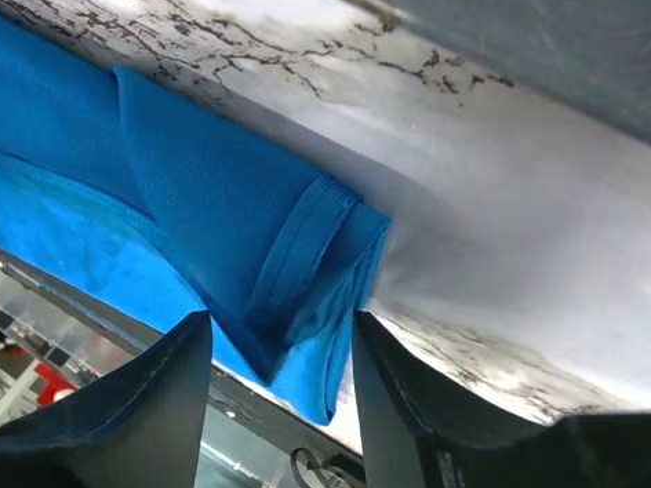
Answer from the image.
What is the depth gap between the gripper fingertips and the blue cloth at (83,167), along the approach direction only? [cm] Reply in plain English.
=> For the fingertips to be even with the blue cloth at (83,167), the arm must advance 3.4 centimeters.
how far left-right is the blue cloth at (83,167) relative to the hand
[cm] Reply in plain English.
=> Relative to the jaws, the side-to-side position of the blue cloth at (83,167) is 5.5 centimeters left.
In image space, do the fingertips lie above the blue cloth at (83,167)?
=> No.
